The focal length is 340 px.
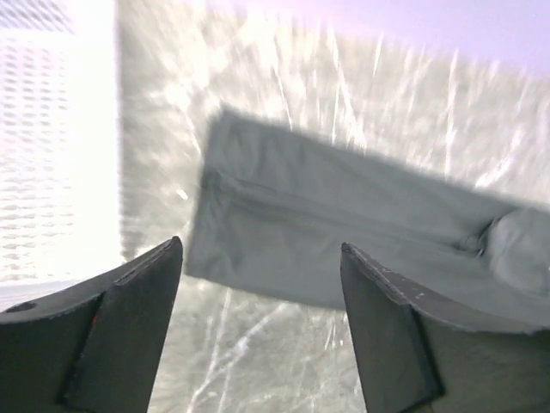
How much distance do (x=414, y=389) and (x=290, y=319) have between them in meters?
0.327

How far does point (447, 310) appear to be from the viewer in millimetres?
76

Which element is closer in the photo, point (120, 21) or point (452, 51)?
point (120, 21)

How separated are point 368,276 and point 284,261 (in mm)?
295

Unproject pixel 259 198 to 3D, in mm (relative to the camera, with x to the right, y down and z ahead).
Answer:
(-16, -12, 399)

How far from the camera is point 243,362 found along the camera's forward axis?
36.0 centimetres

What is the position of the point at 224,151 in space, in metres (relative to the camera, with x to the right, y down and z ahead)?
(-0.057, -0.066, 0.394)

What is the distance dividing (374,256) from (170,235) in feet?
0.839

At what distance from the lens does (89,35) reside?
38.6cm

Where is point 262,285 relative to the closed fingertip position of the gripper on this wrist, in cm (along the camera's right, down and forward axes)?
(-0.7, 6.9, 23.5)

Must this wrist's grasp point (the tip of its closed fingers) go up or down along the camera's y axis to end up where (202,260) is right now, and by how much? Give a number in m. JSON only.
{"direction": "down", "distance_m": 0.039}

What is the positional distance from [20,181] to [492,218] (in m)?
0.620

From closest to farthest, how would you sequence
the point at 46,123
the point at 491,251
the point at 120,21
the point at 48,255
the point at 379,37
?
the point at 48,255
the point at 46,123
the point at 120,21
the point at 491,251
the point at 379,37

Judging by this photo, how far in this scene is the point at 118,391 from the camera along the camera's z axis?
91mm

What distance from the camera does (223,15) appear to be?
451mm

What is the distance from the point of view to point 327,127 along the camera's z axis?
462 millimetres

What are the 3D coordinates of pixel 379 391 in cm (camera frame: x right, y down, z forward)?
(3.0, 5.2, 9.5)

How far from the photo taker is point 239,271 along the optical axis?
379 mm

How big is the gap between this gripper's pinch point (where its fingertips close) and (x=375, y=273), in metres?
0.058

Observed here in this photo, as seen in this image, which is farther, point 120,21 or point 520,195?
point 520,195

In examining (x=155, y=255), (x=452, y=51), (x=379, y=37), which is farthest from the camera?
(x=452, y=51)

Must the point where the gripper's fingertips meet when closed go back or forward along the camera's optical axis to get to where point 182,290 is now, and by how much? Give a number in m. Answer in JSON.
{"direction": "forward", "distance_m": 0.209}

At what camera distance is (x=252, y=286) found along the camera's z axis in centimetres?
38.0

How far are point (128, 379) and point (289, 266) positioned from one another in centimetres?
30.8

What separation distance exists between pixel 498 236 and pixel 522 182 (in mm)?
127

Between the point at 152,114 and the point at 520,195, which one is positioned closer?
the point at 152,114

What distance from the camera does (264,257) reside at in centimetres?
39.1
